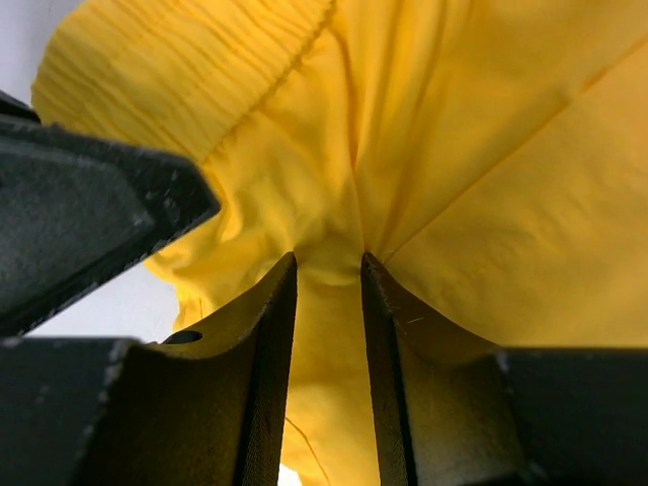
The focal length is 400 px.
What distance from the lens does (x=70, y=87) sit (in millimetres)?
160

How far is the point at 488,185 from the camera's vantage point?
0.145 meters

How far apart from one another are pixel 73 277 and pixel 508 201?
13.7 cm

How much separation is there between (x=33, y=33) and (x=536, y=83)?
241 mm

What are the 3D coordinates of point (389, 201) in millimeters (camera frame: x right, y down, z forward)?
(25, -19, 159)

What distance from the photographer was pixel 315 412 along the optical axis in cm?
17.2

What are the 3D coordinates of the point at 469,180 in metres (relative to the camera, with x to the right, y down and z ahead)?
(0.053, -0.026, 0.147)

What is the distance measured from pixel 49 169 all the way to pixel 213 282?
96mm

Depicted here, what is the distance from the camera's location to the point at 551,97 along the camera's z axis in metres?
0.136

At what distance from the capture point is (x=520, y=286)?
0.149m

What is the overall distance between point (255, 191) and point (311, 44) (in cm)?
6.4

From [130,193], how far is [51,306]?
29 mm

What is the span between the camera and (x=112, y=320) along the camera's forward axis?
213mm

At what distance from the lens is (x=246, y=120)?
0.550ft

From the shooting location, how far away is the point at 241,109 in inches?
6.54

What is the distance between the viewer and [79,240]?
8.6cm

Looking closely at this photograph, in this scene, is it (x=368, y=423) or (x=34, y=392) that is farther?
(x=368, y=423)

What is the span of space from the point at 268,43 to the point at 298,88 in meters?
0.021

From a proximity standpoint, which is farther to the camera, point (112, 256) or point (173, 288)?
point (173, 288)

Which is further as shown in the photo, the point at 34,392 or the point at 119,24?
the point at 119,24

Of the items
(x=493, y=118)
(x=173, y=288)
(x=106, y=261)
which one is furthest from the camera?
(x=173, y=288)

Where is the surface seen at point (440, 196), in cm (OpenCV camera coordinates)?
(4.4, -2.0, 15.1)

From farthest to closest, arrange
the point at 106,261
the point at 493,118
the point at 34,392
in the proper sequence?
the point at 493,118 > the point at 106,261 > the point at 34,392
